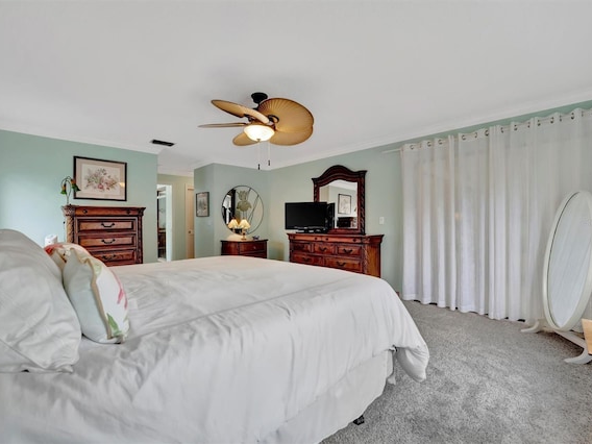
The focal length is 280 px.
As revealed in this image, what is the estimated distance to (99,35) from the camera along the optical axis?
1.83 meters

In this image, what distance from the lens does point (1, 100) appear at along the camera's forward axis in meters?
2.75

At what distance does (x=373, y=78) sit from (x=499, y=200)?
2018 mm

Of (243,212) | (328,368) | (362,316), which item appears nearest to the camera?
(328,368)

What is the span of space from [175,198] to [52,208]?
9.55 feet

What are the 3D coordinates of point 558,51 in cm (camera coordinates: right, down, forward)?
(193, -126, 214)

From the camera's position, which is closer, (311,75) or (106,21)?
(106,21)

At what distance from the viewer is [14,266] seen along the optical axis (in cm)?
75

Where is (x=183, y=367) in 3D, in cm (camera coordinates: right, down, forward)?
(-35, 45, 86)

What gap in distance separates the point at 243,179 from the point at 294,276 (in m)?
4.23

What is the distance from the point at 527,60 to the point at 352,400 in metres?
2.76

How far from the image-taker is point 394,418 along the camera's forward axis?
5.24ft

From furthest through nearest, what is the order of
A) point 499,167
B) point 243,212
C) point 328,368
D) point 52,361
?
1. point 243,212
2. point 499,167
3. point 328,368
4. point 52,361

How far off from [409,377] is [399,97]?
98.7 inches

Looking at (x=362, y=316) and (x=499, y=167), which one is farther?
(x=499, y=167)

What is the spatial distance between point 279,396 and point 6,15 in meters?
2.60

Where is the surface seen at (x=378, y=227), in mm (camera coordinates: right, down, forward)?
(1274, 89, 4393)

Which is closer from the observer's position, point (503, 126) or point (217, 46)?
point (217, 46)

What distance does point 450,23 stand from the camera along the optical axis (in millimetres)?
1802

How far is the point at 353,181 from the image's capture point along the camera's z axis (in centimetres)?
461

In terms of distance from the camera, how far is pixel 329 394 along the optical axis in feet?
4.43

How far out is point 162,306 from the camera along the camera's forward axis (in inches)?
49.9

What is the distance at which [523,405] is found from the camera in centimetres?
172
